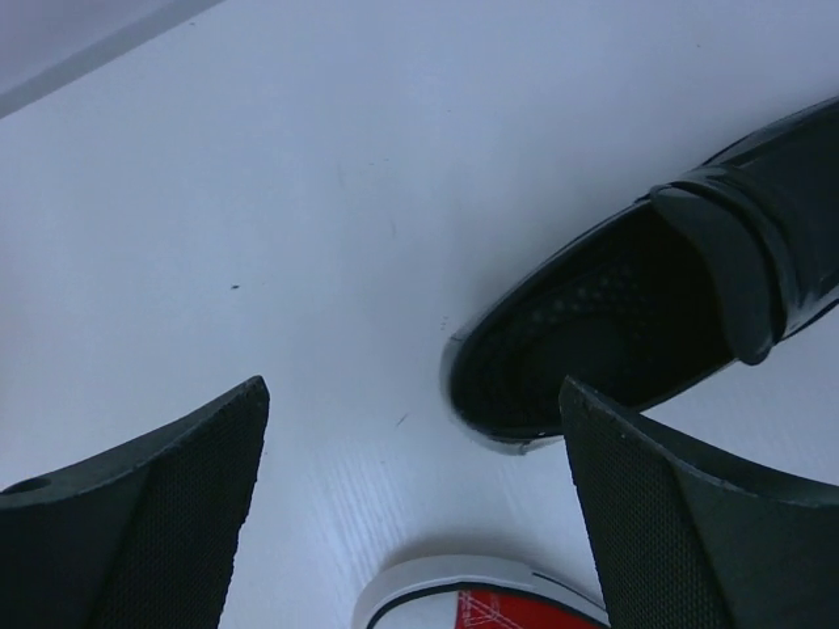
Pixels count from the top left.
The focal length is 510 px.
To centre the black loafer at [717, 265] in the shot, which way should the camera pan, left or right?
right
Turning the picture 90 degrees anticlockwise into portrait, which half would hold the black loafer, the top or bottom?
top
